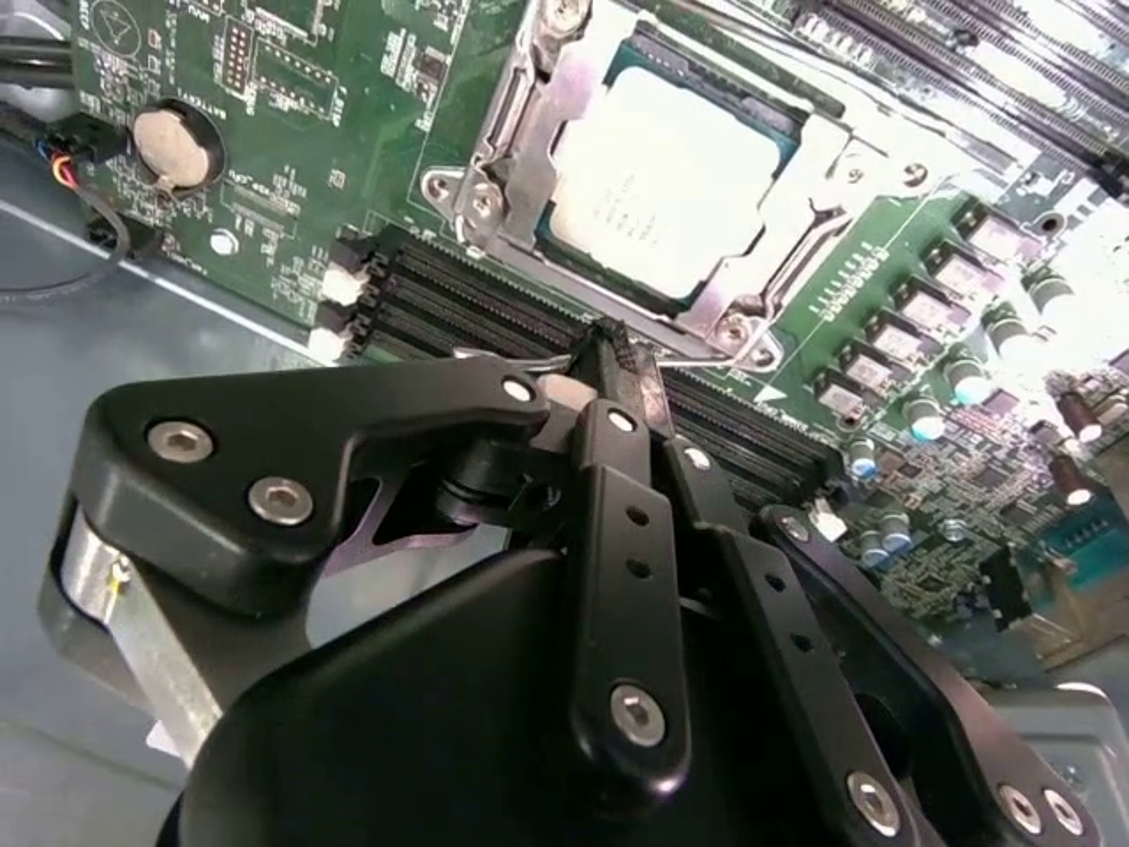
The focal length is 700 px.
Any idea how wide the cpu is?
4.8 centimetres.
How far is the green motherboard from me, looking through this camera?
16.8 centimetres.
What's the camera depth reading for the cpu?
15.5 centimetres.
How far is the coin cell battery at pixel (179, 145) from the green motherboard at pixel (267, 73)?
3.2 centimetres.
